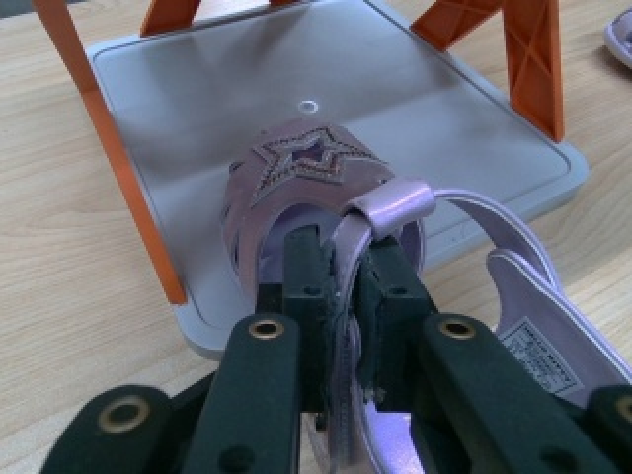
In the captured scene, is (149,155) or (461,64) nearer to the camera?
(149,155)

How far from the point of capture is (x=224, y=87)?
0.914ft

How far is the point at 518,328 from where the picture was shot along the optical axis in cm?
10.9

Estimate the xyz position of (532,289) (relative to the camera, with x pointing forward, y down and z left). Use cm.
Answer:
(10.5, 1.3, -5.2)

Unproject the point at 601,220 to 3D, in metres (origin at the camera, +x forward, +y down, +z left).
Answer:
(0.242, -0.009, -0.156)

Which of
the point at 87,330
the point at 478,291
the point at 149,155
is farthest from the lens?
the point at 149,155

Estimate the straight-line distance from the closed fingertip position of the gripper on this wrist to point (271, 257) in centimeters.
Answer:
1.8

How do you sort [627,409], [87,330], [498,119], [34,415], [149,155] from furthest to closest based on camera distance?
1. [498,119]
2. [149,155]
3. [87,330]
4. [34,415]
5. [627,409]

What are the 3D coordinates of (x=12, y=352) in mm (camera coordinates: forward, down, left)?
(177, 50, 131)

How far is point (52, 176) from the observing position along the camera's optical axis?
237mm

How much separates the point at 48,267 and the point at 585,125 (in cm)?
33.3

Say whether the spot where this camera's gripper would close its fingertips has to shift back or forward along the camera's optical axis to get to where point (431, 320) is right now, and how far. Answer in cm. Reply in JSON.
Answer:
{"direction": "back", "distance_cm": 4.0}

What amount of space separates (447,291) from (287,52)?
0.20 metres

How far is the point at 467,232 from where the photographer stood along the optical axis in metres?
0.22

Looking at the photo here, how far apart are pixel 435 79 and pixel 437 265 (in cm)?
14.7

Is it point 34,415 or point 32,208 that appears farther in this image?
point 32,208

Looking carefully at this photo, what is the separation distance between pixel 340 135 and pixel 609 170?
213 millimetres

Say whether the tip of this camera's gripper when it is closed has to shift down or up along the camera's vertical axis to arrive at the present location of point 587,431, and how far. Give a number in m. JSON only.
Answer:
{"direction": "down", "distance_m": 0.018}

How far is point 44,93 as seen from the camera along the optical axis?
28.0 centimetres

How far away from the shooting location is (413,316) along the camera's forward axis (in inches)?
3.03

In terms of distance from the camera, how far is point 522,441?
4.9 cm

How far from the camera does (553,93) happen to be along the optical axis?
248 millimetres

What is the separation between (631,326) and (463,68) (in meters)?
0.19

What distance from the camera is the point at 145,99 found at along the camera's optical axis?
0.876ft

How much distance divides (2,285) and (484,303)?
0.23 metres

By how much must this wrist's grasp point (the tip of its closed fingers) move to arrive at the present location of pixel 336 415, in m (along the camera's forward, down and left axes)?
(-0.030, 0.027, -0.001)

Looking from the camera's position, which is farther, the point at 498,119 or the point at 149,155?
the point at 498,119
